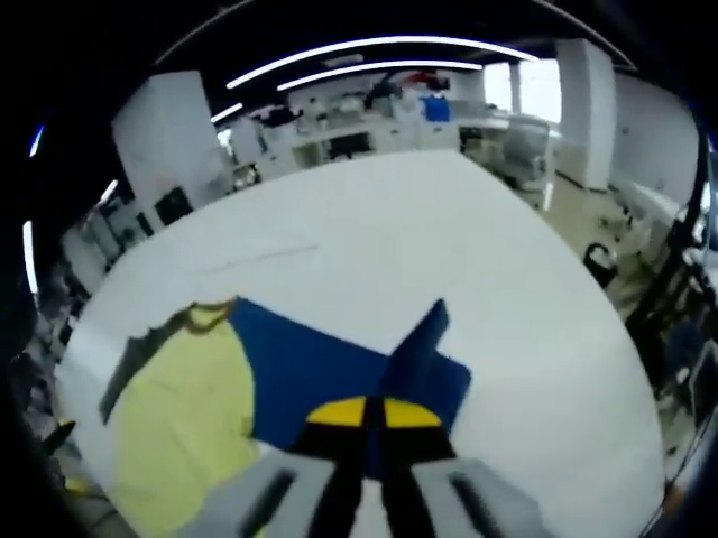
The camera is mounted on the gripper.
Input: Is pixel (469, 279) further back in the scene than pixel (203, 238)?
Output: nope
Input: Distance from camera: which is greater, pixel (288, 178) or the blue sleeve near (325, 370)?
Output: Pixel (288, 178) is further.
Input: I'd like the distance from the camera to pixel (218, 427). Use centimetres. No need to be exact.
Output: It's 19 cm away.
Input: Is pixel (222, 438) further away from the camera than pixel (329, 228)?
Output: nope
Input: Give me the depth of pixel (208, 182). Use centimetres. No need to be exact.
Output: 194 cm or so.
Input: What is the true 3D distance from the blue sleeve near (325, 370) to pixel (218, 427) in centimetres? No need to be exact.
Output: I get 15 cm.
